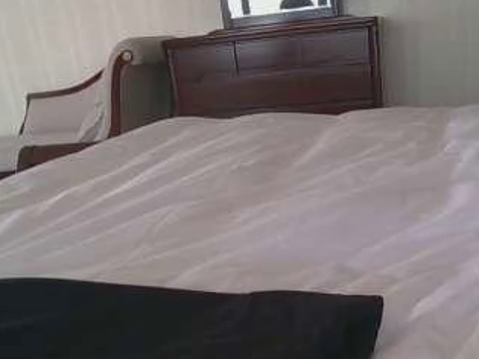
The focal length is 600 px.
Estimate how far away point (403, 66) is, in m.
3.512
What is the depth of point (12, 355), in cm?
49.9
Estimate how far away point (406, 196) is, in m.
0.817
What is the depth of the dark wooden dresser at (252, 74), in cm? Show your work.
Physical size ≈ 113.5 cm
Endpoints: (171, 84), (378, 61)
Size in pixels = sqrt((378 - 171)^2 + (84 - 61)^2) = 208 px
Depth = focal length * physical size / size in pixels = 600 * 113.5 / 208 = 327.4 cm
